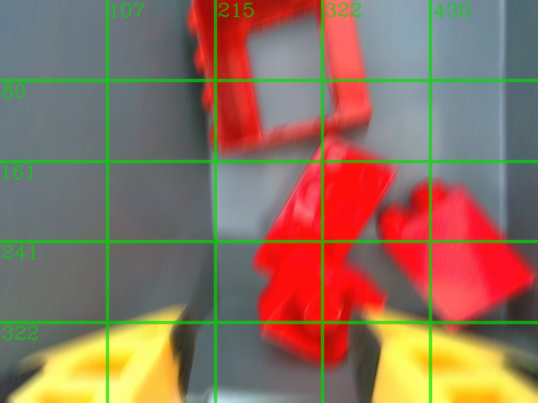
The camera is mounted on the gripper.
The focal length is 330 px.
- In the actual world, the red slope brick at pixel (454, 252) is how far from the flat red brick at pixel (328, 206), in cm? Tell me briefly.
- Around 4.6 cm.
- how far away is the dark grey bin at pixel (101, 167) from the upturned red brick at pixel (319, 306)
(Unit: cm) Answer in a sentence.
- My estimate is 8.1 cm.
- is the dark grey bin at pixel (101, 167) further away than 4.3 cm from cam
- yes
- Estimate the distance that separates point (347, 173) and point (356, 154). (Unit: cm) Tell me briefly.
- Around 0.8 cm.
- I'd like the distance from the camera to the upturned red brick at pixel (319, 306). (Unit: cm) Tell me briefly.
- 11.1 cm, roughly.
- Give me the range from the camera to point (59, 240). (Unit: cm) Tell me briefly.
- Estimated at 7.8 cm.
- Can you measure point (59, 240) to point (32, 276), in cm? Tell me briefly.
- Just about 1.0 cm.
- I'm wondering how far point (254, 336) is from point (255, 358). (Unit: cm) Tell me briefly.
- Best guess: 1.5 cm.
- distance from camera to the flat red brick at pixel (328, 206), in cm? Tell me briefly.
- Maybe 13.0 cm.
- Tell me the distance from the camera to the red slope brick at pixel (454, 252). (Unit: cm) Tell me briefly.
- Close to 11.0 cm.
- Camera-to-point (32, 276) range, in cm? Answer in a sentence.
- It's 7.1 cm away.
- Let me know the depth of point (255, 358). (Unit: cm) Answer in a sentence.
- I'd say 12.7 cm.
